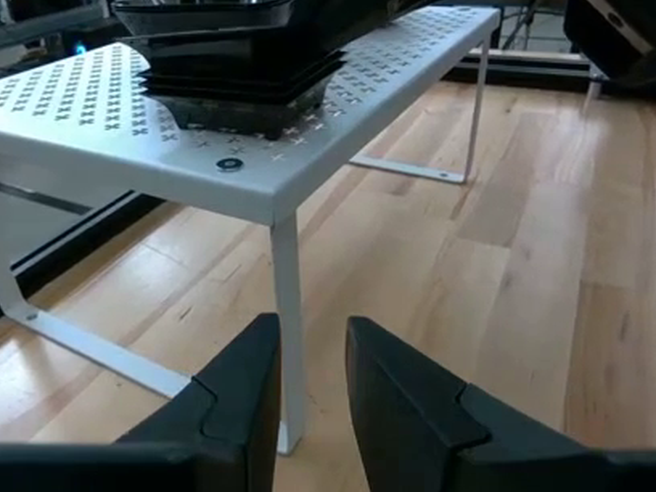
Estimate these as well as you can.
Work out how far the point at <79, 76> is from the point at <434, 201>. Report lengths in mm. About 296 millimeters.
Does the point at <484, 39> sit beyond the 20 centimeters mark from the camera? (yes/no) Yes.
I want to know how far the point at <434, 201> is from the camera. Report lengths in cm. About 46.1 centimeters.
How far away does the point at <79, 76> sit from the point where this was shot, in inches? About 11.6 inches.
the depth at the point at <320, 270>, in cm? About 38.3 centimeters.
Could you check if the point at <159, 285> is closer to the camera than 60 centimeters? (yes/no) Yes.
